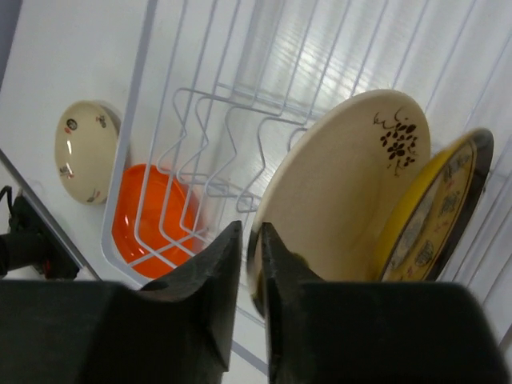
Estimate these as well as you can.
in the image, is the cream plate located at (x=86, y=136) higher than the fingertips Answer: Yes.
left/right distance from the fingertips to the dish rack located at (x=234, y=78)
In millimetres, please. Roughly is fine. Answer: 27 mm left.
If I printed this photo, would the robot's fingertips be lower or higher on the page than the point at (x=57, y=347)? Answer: Higher.
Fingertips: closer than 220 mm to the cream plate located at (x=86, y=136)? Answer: No.
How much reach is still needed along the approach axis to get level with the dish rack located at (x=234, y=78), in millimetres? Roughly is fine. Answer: About 226 mm.
